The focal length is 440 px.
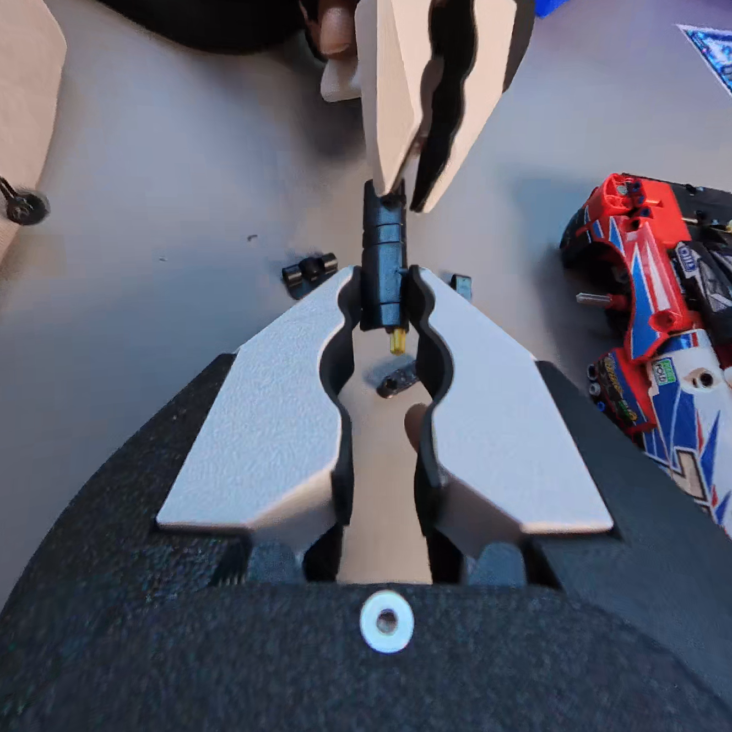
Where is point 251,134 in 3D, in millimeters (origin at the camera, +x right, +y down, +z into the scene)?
(-59, -121, 218)

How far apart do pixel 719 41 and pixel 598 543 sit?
1.726 ft

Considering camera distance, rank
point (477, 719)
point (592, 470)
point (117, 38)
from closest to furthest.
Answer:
1. point (477, 719)
2. point (592, 470)
3. point (117, 38)

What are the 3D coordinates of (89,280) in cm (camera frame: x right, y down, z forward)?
(-10.9, -3.6, 17.8)

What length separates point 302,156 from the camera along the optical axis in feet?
0.721

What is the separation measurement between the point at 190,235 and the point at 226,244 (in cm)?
1.5

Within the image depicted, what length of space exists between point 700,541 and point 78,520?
8.7 cm

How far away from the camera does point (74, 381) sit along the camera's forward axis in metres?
0.165

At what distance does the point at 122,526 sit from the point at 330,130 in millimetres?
222

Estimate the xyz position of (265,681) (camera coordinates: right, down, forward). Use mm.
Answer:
(-10, 31, 50)

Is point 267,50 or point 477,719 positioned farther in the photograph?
point 267,50

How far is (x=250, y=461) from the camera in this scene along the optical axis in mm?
76

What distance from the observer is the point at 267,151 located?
0.217m

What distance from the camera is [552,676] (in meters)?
0.049

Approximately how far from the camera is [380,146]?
142 mm

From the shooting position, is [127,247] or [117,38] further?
[117,38]

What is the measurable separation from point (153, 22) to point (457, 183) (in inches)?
7.40

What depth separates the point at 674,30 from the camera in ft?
1.142

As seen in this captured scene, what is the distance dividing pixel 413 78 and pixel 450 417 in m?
0.119

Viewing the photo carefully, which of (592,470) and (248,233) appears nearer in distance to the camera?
(592,470)

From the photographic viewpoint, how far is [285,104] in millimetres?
230

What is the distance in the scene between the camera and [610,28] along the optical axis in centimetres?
32.7

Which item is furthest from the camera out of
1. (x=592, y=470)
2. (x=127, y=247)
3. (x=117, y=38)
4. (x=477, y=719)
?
(x=117, y=38)
